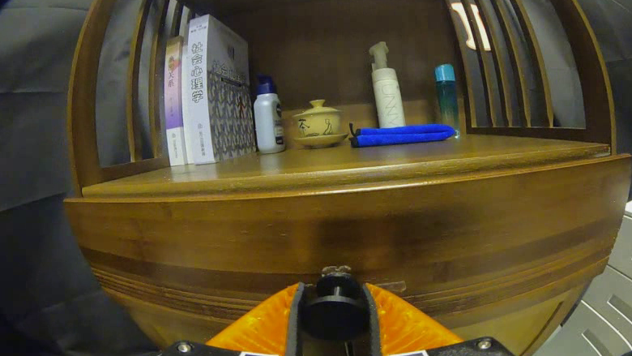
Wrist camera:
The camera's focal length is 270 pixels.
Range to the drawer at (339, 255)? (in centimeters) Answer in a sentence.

From the lens, the drawer at (339, 255) is about 15.0 centimeters away.

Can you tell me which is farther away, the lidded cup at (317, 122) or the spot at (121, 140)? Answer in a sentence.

Measured from the camera, the farther of the lidded cup at (317, 122) and the spot at (121, 140) is the lidded cup at (317, 122).

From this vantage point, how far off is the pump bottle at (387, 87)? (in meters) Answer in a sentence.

The pump bottle at (387, 87) appears at a camera distance of 0.402 meters.

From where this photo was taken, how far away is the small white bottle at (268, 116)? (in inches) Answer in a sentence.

The small white bottle at (268, 116) has a depth from the camera of 15.1 inches.

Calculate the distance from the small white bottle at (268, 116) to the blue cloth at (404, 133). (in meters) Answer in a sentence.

The straight-line distance between the small white bottle at (268, 116) and the blue cloth at (404, 133) is 0.199 meters.

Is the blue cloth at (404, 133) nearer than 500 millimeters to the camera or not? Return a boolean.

True

